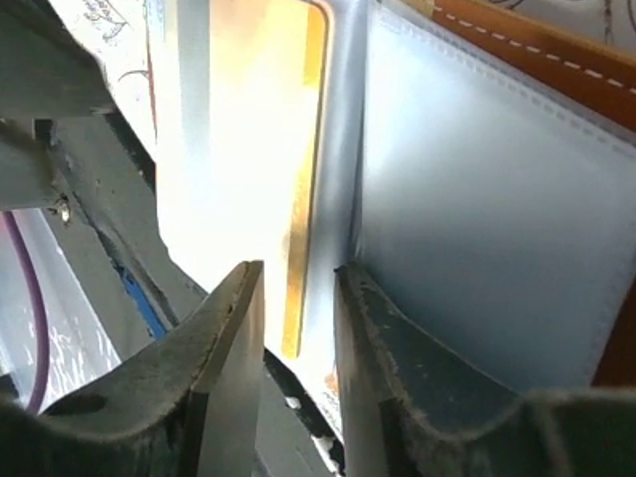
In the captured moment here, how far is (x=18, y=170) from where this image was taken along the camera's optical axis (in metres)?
0.12

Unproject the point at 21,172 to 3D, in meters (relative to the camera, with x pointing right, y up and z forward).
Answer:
(-0.052, 0.012, 0.118)

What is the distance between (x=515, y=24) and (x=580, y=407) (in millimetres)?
72

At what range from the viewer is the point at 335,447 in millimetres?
190

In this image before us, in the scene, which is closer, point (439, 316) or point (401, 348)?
point (401, 348)

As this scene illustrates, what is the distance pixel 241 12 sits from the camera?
0.13 meters

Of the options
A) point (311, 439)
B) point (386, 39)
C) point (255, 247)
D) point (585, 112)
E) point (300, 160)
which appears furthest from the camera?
point (311, 439)

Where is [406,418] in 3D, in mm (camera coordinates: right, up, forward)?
(8, -17, 67)

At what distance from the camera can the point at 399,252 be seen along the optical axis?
123 mm

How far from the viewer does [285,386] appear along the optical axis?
0.20 metres

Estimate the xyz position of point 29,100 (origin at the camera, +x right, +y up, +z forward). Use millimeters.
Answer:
(-61, 29, 144)

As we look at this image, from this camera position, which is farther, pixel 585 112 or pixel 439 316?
pixel 439 316

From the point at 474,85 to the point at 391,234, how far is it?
0.118 feet

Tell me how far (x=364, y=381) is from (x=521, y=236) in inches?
1.17

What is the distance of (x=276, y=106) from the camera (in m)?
0.14

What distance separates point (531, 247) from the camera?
9.5 cm

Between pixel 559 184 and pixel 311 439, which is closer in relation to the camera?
pixel 559 184

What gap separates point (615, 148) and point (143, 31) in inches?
6.29

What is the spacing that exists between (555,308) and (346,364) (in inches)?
1.47

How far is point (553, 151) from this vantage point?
3.42 inches

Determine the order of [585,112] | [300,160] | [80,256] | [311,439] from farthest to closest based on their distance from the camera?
[80,256], [311,439], [300,160], [585,112]

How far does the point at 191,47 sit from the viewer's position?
15.4cm
